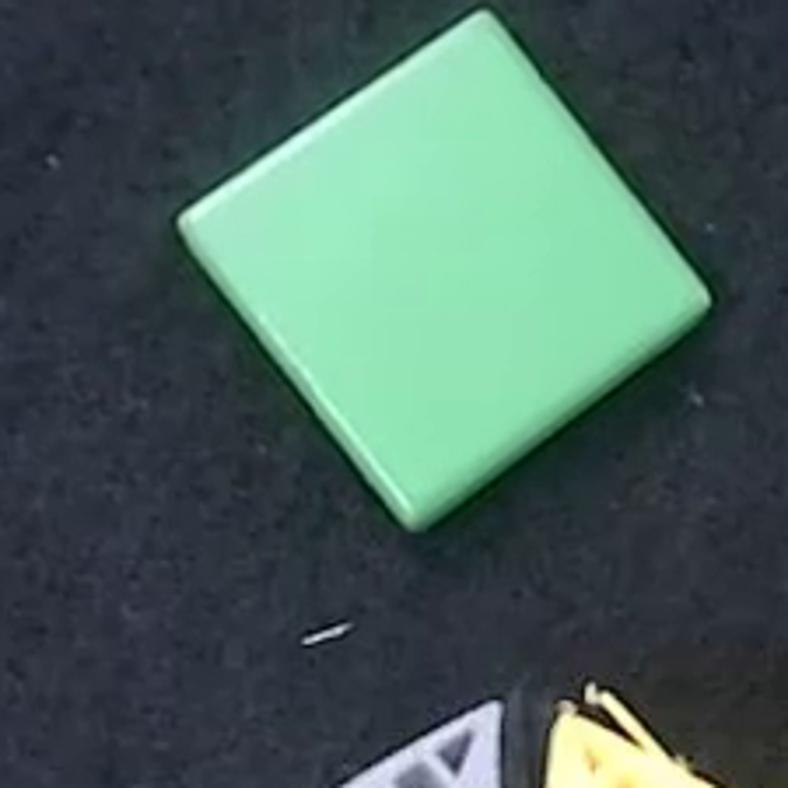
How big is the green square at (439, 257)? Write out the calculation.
Real size ≈ 3.5 cm
Opposite edges: (329, 113), (565, 421)
Size in the image = √((565 - 329)² + (421 - 113)²) = 388 px
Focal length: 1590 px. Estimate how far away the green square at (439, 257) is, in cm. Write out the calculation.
Depth = focal length × real size / size in the image = 1590 × 3.5 / 388 = 14.3 cm
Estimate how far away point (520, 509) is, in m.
0.149
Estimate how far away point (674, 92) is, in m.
0.155
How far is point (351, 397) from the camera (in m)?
0.142
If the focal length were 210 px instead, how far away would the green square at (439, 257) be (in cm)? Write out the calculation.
Depth = focal length × real size / size in the image = 210 × 3.5 / 388 = 1.9 cm
